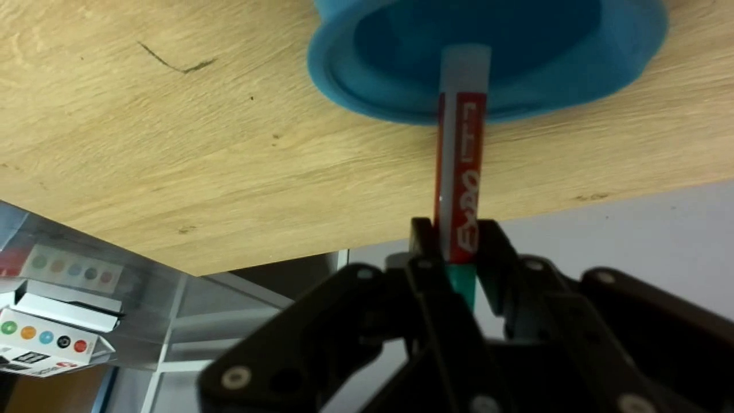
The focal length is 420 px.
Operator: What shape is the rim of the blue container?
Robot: It is rounded, roughly an oval as seen from here.
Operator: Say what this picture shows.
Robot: A black gripper is holding a red and white Expo marker by its green end, with the other end over a blue container on a wooden surface.
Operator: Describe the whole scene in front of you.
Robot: Your black gripper holds an Expo marker that reaches over the rim of a blue container on a light wooden surface. Beyond the edge of the wood, at the lower left, there is a white box printed with a row of coloured dots, near some pale frame-like pieces. The area past the wood on the right is plain and greyish.
Operator: Depth to the surface at (x=137, y=102), please. Use centimeters.
Robot: 26.5 centimetres
Operator: checking depth order, the marker seen at (x=458, y=166) or the surface at (x=245, y=220) nearer the camera?
Robot: the marker seen at (x=458, y=166)
Operator: Which of the surface at (x=627, y=131) and the surface at (x=65, y=162) is at the greater distance from the camera?
Robot: the surface at (x=65, y=162)
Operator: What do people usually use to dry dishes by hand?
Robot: A dish towel
